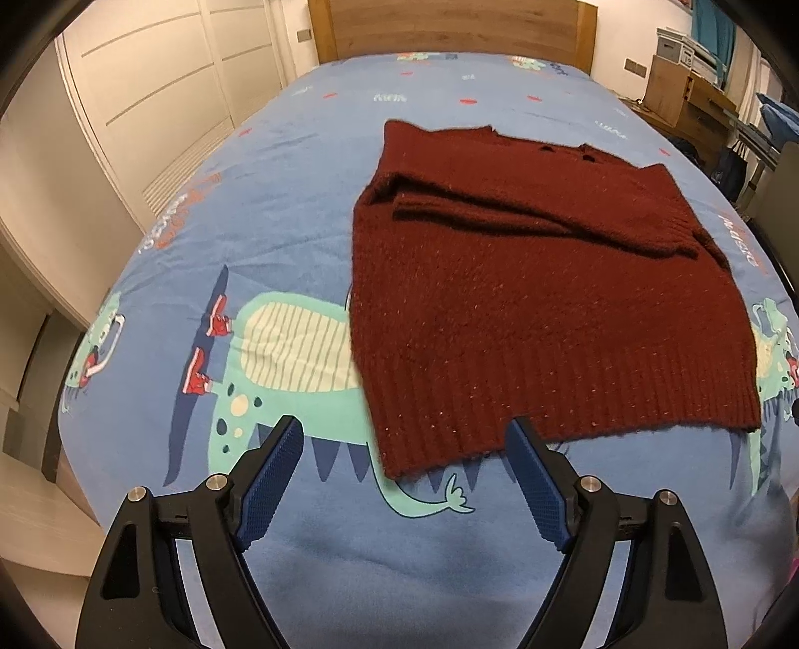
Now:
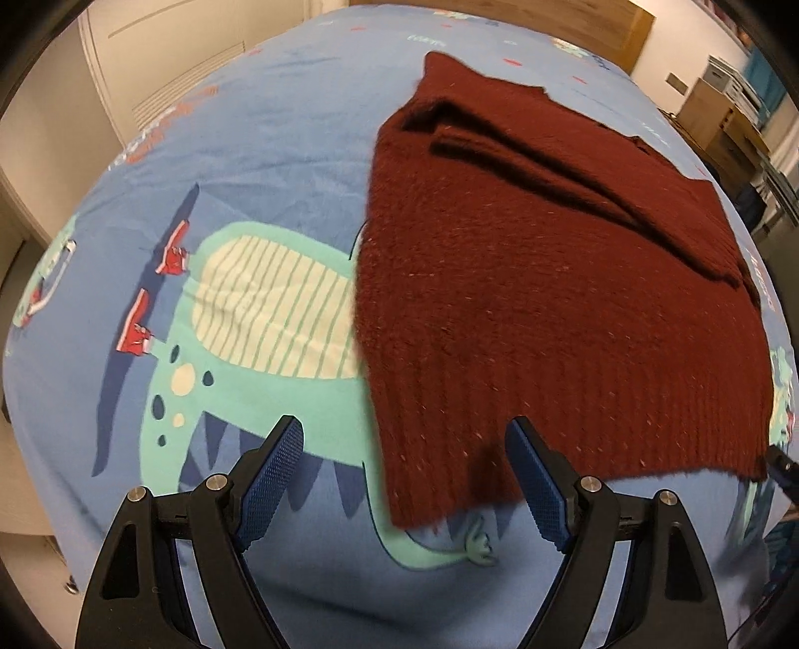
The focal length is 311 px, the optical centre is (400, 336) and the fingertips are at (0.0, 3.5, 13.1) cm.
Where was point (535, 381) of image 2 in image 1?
[481, 372]
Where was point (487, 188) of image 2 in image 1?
[436, 239]
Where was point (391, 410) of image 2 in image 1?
[377, 404]
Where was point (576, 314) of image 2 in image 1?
[511, 318]
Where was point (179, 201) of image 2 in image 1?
[214, 280]
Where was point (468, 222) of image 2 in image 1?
[422, 269]
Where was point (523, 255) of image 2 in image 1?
[465, 284]
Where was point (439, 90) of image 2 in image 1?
[393, 163]
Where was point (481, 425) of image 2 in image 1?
[442, 405]
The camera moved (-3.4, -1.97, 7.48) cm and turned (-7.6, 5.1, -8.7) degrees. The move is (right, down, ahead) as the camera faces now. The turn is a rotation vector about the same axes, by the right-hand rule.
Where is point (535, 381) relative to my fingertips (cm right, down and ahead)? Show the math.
Same point in image 1: (481, 372)
Lens distortion: too large to triangulate
Depth by eye ~ 14.4 cm
Right of the camera ~ 6.7 cm
Down from the camera ~ 2.3 cm
Offset = (right, down, depth) - fingertips = (6.7, 2.3, 14.4) - (0.0, 3.5, 13.1) = (6.7, -1.2, 1.3) cm
Between the fingers? no
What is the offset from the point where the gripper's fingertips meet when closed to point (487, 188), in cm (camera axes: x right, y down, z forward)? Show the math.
Same point in image 1: (436, 239)
Lens distortion: too large to triangulate
Depth by eye ~ 18.7 cm
Right of the camera ~ 5.8 cm
Down from the camera ~ -9.9 cm
Offset = (right, down, depth) - fingertips = (5.8, -9.9, 18.7) - (0.0, 3.5, 13.1) = (5.8, -13.4, 5.6) cm
Between the fingers? no
